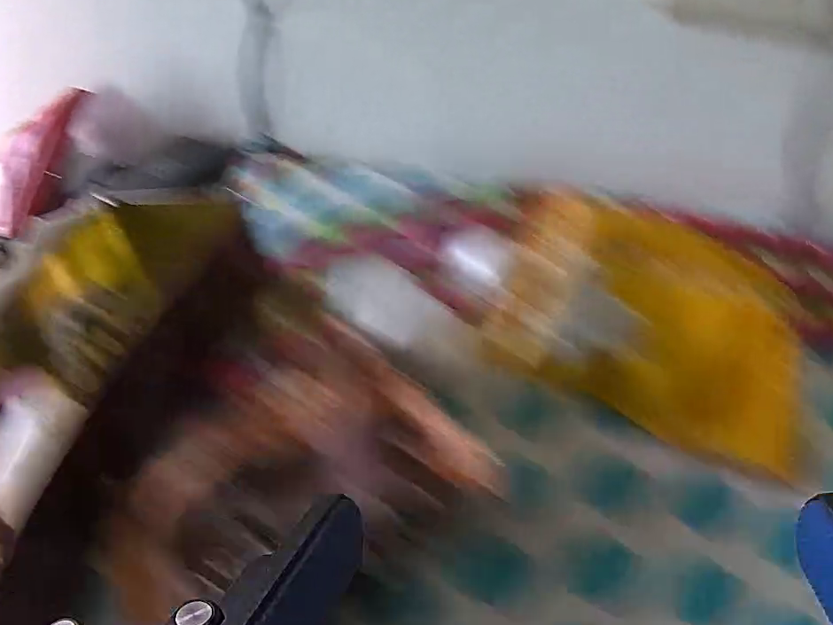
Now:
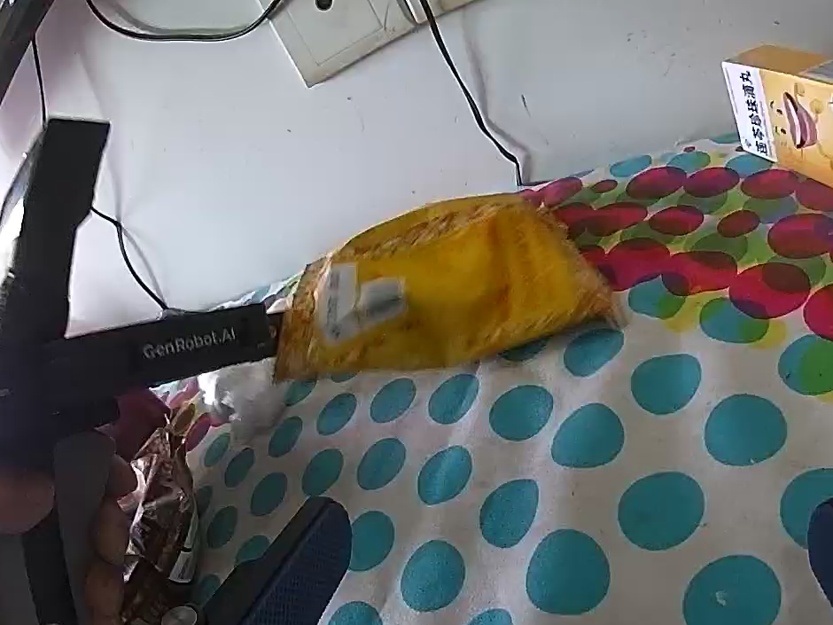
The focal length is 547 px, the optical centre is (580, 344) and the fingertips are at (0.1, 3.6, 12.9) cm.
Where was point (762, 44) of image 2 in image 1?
out of view
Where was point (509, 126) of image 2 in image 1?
[821, 175]
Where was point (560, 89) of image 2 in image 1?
out of view
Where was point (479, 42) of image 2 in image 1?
out of view
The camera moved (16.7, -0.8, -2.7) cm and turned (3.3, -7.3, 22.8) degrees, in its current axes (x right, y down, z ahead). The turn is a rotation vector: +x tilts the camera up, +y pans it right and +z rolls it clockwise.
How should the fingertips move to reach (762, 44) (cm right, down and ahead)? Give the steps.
Same point in image 1: out of view, so can't triangulate
Depth ≈ 24.8 cm
Right of the camera ≈ 9.7 cm
Down from the camera ≈ -15.9 cm
Offset = (right, down, depth) - fingertips = (9.7, -15.9, 24.8) - (0.1, 3.6, 12.9) = (9.6, -19.5, 11.9) cm
If I closed now, would that point be between the fingertips? no
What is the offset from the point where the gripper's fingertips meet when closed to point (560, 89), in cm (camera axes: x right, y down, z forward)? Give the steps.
Same point in image 1: out of view, so can't triangulate
Depth ≈ 28.0 cm
Right of the camera ≈ -1.1 cm
Down from the camera ≈ -14.2 cm
Offset = (right, down, depth) - fingertips = (-1.1, -14.2, 28.0) - (0.1, 3.6, 12.9) = (-1.2, -17.8, 15.1) cm
If I closed now, would that point be between the fingertips? no
